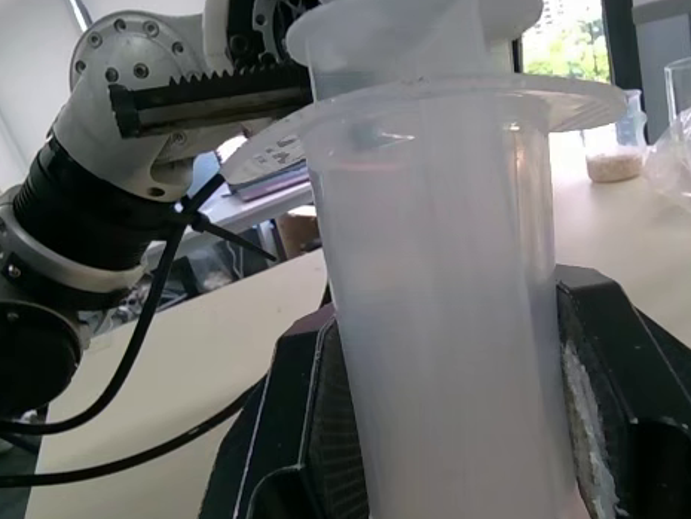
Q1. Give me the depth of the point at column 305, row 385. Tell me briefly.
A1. 2.9 inches, roughly.

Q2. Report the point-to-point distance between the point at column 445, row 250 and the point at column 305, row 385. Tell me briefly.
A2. Approximately 1.0 inches.

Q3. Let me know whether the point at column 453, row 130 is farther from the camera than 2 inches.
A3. Yes

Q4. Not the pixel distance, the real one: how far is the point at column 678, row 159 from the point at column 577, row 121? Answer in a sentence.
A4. I'd say 20.8 inches.

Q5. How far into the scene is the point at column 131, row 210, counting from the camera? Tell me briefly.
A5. Somewhere near 9.8 inches.

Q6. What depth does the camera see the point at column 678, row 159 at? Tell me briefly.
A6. 20.9 inches from the camera.

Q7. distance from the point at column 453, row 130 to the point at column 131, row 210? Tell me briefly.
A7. Somewhere around 8.0 inches.

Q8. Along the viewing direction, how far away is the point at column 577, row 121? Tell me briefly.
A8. About 3.4 inches.

